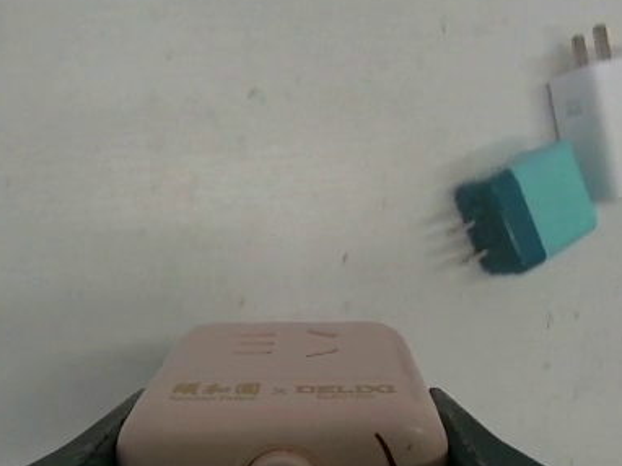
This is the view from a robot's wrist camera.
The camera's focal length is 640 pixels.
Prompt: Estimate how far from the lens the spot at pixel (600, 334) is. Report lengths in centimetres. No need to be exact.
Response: ~29cm

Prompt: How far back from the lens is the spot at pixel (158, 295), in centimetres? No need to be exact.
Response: ~23cm

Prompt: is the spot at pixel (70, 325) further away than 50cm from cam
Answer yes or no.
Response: no

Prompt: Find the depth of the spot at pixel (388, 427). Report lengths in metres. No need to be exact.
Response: ~0.10m

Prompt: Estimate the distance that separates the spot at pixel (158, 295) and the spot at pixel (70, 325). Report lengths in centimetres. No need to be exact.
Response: ~3cm

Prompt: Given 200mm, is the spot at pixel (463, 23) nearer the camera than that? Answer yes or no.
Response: no

